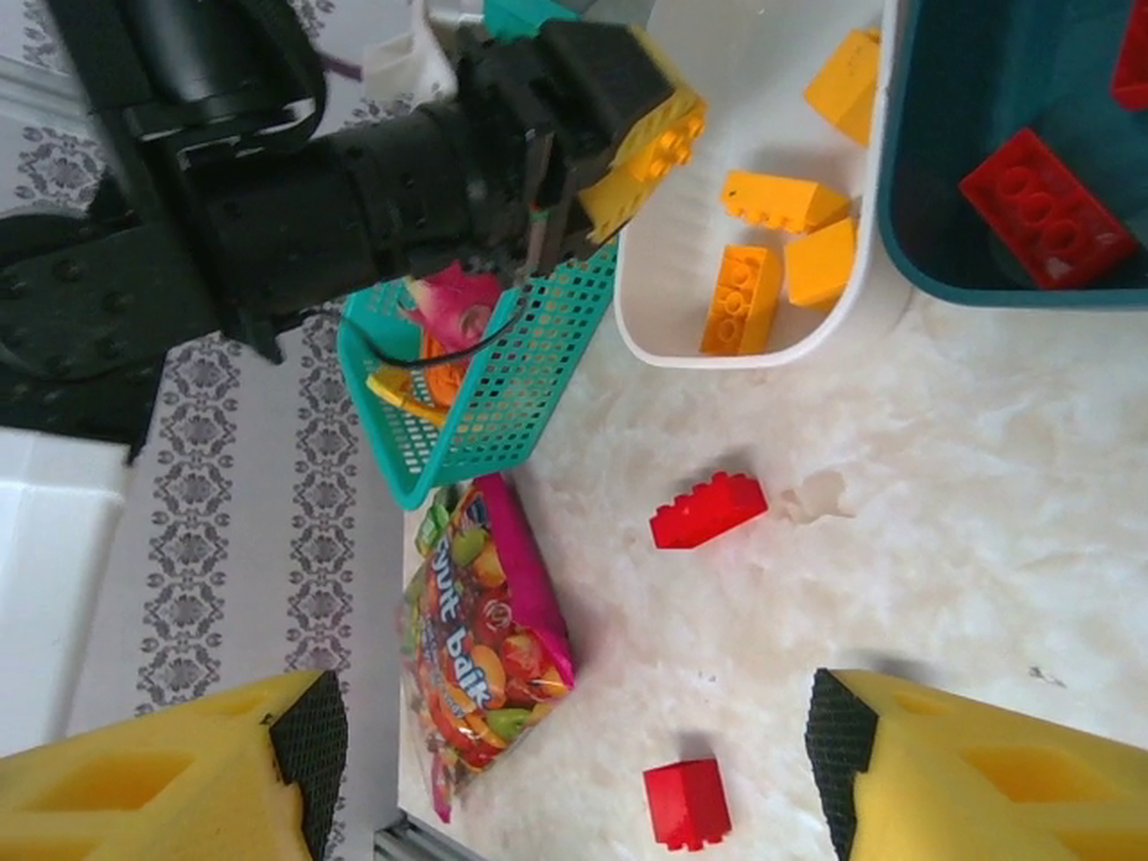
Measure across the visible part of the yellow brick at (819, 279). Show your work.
Actual size ≈ 3.8 cm
Endpoints: (819, 232), (819, 309)
Size in pixels = 309 - 232 = 77 px
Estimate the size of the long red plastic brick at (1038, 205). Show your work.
Actual size ≈ 6.6 cm
Endpoints: (995, 155), (1099, 276)
Size in pixels = √((1099 - 995)² + (276 - 155)²) = 160 px
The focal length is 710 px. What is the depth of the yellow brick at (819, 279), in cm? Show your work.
Depth = focal length · actual size / size in pixels = 710 · 3.8 / 77 = 35.0 cm
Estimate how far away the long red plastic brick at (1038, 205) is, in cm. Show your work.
Depth = focal length · actual size / size in pixels = 710 · 6.6 / 160 = 29.3 cm
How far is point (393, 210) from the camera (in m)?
0.248
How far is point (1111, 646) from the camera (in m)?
0.268
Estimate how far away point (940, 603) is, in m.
0.319
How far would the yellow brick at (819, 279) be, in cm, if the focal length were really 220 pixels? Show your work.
Depth = focal length · actual size / size in pixels = 220 · 3.8 / 77 = 10.9 cm
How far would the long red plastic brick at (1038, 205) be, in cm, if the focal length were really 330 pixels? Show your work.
Depth = focal length · actual size / size in pixels = 330 · 6.6 / 160 = 13.6 cm
